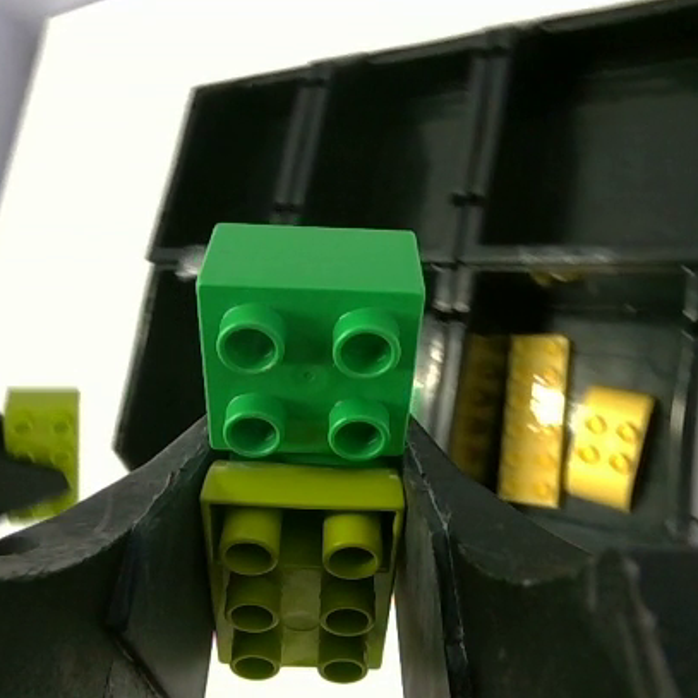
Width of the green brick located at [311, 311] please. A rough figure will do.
I'd say 0.03 metres.

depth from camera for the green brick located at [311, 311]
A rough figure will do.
0.10 metres, roughly.

